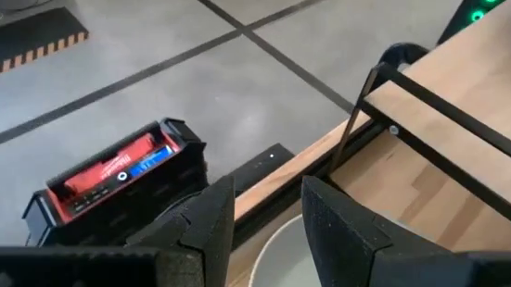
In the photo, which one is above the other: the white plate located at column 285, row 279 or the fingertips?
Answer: The fingertips.
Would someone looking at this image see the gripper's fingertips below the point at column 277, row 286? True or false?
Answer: False.
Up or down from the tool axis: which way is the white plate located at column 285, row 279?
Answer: Down.
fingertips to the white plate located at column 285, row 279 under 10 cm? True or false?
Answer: False.
